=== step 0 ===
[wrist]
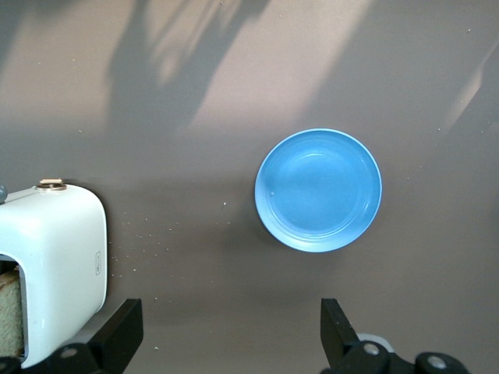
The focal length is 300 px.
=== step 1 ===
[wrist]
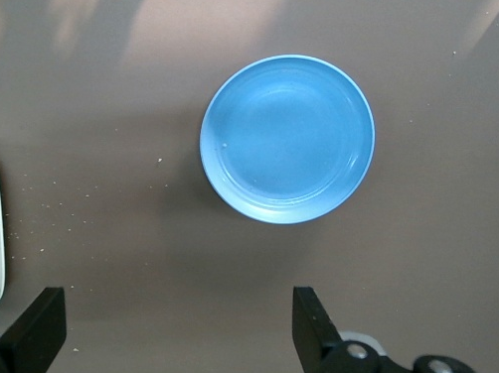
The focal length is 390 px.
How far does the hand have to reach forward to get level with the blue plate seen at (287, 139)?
30.1 cm
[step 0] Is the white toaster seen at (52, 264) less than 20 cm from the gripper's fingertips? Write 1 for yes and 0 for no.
0
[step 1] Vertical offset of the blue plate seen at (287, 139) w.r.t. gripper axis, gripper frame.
up by 4.8 cm
